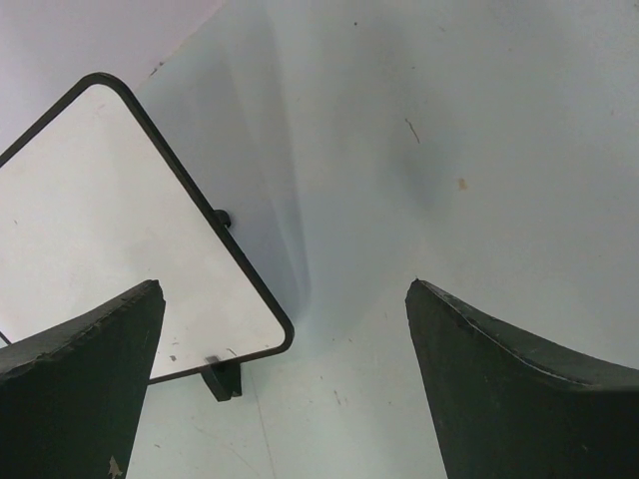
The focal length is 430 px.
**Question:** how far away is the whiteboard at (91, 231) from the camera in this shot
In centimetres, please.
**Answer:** 28.4 cm

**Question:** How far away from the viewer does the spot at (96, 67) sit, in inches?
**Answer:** 21.5 in

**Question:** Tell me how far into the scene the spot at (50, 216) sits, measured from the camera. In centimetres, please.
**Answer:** 28.6 cm

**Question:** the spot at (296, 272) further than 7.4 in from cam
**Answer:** yes

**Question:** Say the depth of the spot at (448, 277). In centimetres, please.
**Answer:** 26.7 cm

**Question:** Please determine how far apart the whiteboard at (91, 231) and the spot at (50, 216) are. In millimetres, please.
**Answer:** 33 mm

